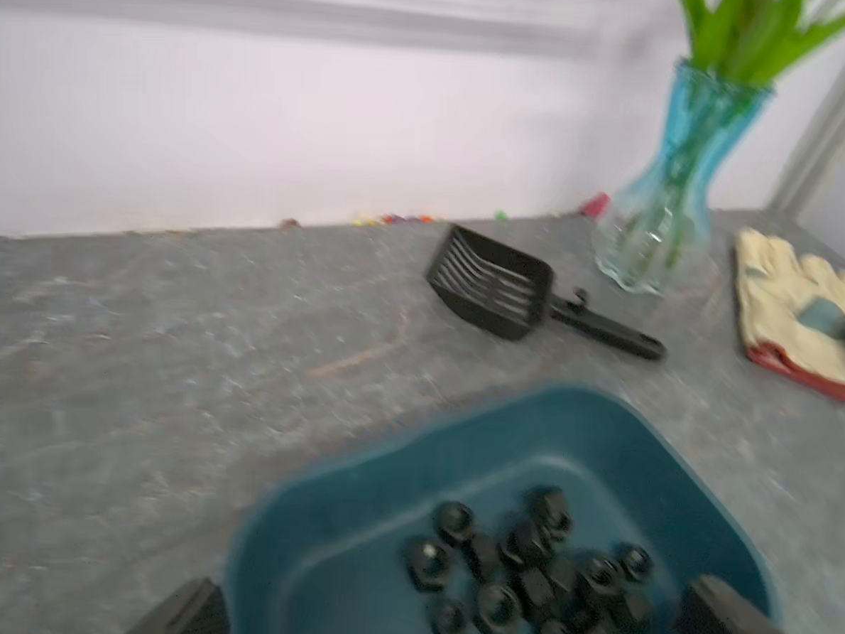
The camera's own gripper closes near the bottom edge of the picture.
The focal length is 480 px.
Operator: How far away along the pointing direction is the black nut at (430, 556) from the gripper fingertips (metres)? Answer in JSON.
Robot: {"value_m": 0.130}
